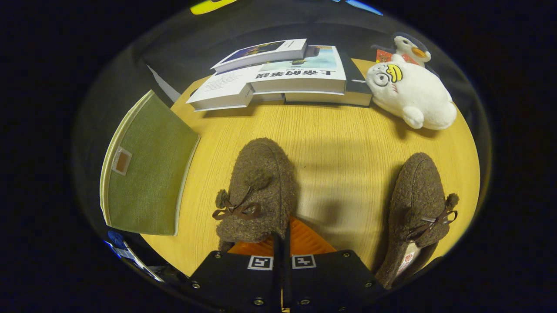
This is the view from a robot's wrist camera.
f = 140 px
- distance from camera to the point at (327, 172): 7 inches
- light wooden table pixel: (343, 148)
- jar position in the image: jar not found
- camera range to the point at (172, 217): 8 inches
